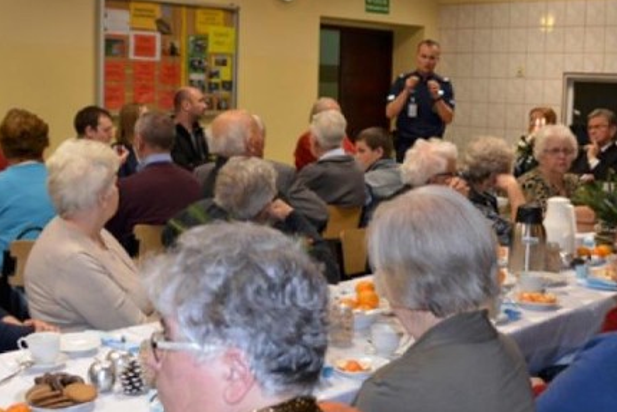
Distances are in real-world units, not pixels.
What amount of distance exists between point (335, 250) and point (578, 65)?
5839 millimetres

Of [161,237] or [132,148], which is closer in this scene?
[161,237]

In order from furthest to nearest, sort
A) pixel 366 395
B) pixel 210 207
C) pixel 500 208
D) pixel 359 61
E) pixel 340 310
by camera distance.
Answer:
pixel 359 61 > pixel 500 208 > pixel 210 207 > pixel 340 310 > pixel 366 395

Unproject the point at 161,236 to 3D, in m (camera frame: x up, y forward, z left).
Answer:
(-0.14, 4.61, 0.70)

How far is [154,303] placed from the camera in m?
1.55

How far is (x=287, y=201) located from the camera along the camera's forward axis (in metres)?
4.85

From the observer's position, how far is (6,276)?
435 cm

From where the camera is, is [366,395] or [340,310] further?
[340,310]

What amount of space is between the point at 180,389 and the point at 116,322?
180 cm

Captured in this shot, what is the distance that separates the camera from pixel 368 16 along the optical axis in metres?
9.73

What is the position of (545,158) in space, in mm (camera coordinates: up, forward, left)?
(271, 5514, -1356)

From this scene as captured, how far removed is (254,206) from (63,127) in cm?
384

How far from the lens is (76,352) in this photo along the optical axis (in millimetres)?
2753

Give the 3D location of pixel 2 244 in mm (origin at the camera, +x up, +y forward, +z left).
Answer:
(-186, 4670, 1478)

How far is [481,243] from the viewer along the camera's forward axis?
2124 mm

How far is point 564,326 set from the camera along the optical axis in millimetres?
3634

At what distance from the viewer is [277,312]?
1460 mm

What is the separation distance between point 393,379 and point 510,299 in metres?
1.99

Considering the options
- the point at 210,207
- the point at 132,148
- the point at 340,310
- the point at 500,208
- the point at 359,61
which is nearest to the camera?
the point at 340,310

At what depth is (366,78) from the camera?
34.3ft

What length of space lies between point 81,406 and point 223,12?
633 cm

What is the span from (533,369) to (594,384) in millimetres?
1509

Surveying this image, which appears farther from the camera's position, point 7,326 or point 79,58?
point 79,58
